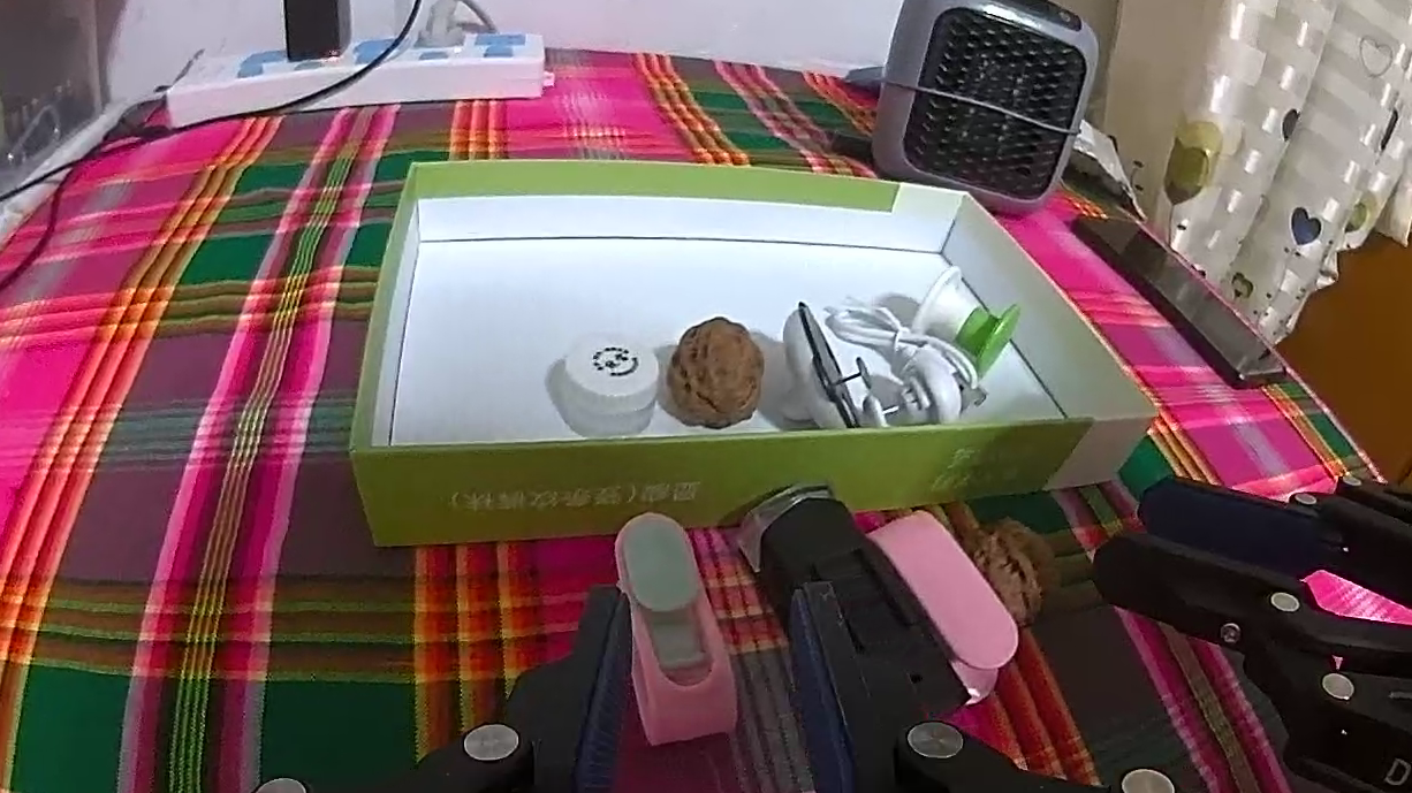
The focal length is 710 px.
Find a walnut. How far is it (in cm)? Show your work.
Pixel: (713, 374)
Endpoints: (666, 365), (762, 379)
Apparent size = sqrt((762 - 666)**2 + (379 - 365)**2) = 97 px
Actual size ~ 2.7 cm
Depth = focal length * actual size / apparent size = 710 * 2.7 / 97 = 19.8 cm
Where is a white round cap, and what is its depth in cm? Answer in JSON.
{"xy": [607, 380], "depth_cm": 18.8}
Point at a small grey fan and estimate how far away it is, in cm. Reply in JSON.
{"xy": [984, 93], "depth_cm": 33.0}
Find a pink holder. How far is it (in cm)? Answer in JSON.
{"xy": [673, 632], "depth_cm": 13.8}
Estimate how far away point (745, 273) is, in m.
0.27
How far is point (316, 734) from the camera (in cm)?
12.4
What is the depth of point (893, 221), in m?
0.30
